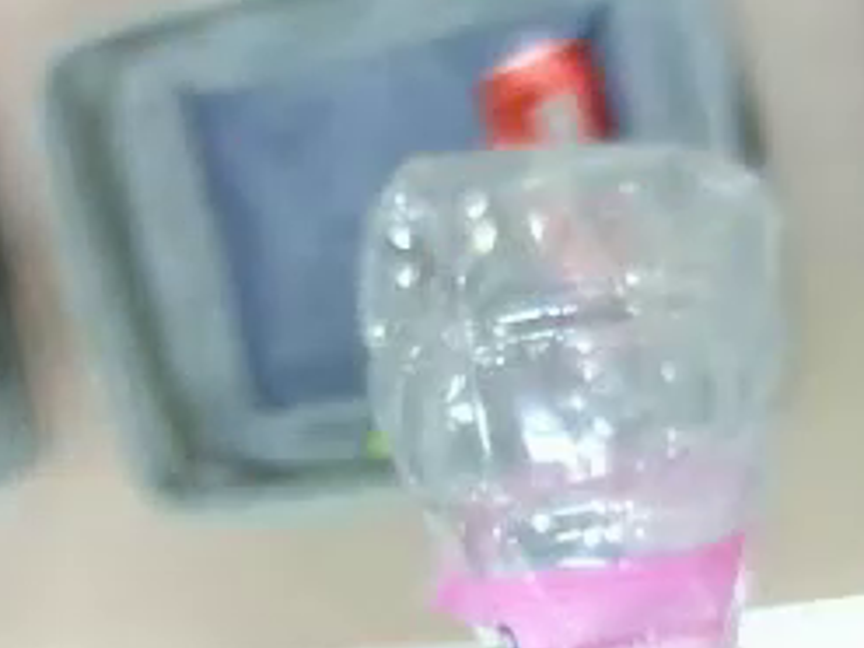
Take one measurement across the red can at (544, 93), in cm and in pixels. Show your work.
Actual span: about 5.0 cm
Edge pixels: (485, 103), (603, 84)
Span in pixels = sqrt((603 - 485)^2 + (103 - 84)^2) = 120 px
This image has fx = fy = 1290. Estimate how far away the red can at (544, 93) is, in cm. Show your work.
Depth = focal length * actual span / span in pixels = 1290 * 5.0 / 120 = 53.8 cm
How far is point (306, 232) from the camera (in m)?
0.59
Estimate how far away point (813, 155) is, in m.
0.55
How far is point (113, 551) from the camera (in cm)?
65.7
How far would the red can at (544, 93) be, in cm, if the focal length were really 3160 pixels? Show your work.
Depth = focal length * actual span / span in pixels = 3160 * 5.0 / 120 = 131.7 cm
